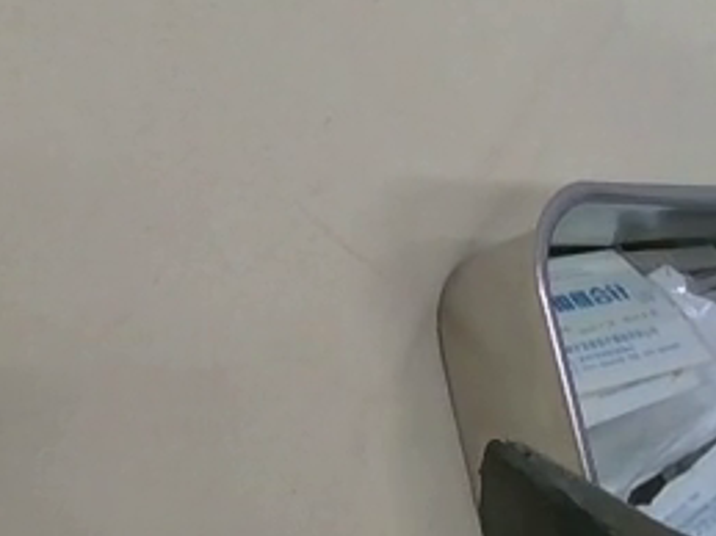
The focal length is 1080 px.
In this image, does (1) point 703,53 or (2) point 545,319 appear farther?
(1) point 703,53

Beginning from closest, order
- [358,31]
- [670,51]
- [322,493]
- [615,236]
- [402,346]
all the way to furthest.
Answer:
[322,493]
[402,346]
[358,31]
[615,236]
[670,51]

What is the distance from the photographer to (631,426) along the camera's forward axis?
320 millimetres

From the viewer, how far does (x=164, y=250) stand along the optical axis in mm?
260

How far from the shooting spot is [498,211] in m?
0.339

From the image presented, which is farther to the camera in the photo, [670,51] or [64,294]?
[670,51]

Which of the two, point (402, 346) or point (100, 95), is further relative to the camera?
point (402, 346)

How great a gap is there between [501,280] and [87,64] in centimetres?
12.0

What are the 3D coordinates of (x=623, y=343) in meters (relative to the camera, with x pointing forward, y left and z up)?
(0.326, -0.077, -0.022)

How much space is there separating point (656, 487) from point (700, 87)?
0.601 feet

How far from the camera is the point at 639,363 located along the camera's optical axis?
0.325 m

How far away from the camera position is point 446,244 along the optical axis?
0.321m

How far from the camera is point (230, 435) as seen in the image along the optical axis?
256mm

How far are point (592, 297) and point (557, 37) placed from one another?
102 mm

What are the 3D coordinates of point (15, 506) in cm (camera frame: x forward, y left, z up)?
(21.7, 7.2, -5.0)

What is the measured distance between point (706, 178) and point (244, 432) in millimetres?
234

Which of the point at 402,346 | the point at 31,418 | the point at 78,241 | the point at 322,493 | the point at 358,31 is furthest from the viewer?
the point at 358,31

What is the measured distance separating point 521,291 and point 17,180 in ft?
0.421

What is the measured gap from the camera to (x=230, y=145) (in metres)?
0.282

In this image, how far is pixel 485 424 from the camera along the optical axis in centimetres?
29.4

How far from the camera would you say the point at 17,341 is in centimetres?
22.9

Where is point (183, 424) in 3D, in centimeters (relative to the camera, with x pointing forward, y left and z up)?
(24.9, 4.1, -3.6)

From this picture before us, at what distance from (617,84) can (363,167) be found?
133 mm
